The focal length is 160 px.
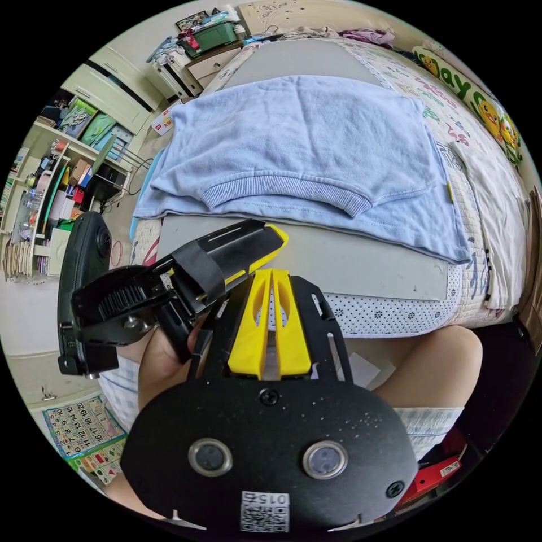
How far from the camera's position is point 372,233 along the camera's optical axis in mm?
183

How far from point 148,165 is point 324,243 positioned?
2143 mm

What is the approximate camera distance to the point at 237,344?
68 millimetres

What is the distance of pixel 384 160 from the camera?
6.59 inches

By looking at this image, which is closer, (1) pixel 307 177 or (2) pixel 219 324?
(2) pixel 219 324

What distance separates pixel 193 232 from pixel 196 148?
18.9 centimetres

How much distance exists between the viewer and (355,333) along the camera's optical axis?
0.687 ft

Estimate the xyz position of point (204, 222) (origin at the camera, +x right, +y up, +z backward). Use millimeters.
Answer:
(-115, 92, -250)

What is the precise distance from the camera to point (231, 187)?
21.6cm

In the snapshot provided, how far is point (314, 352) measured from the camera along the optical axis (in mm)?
64

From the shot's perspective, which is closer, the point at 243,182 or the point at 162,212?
the point at 243,182

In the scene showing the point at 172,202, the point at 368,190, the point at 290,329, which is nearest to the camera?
the point at 290,329

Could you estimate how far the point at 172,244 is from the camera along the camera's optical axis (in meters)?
0.262

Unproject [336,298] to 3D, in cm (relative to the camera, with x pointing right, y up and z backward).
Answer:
(9.1, -3.2, -20.7)

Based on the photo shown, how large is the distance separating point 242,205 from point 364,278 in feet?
0.673

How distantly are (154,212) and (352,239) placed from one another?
15.58 inches

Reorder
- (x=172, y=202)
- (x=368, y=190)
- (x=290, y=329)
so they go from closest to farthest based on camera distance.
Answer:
(x=290, y=329) → (x=368, y=190) → (x=172, y=202)

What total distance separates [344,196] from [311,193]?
0.046 metres

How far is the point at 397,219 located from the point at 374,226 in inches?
1.71

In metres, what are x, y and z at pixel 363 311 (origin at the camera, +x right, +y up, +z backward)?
(0.133, -0.052, -0.201)

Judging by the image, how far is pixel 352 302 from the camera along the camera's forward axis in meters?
0.203

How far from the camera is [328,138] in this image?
0.605ft

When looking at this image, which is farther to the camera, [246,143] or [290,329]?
[246,143]
